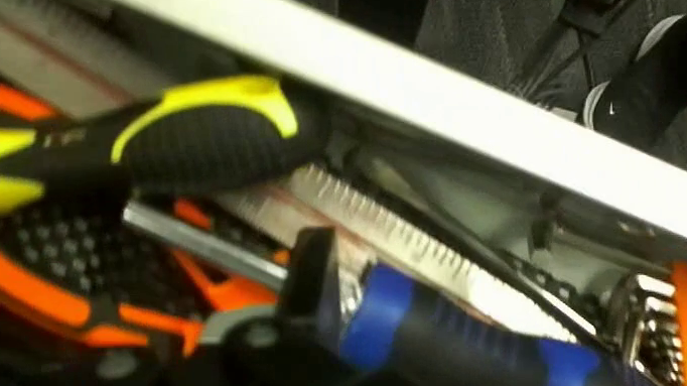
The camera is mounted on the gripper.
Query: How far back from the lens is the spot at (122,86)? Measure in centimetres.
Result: Looks like 24.7 centimetres.
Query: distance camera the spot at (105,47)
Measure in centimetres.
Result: Estimated at 24.8 centimetres.
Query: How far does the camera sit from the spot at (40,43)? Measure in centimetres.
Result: Somewhere near 25.0 centimetres.
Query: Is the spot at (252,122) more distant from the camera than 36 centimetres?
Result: nope
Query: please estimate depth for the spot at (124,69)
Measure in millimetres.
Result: Looks like 247 millimetres.
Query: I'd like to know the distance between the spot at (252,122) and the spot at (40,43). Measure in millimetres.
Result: About 82 millimetres, straight-line.
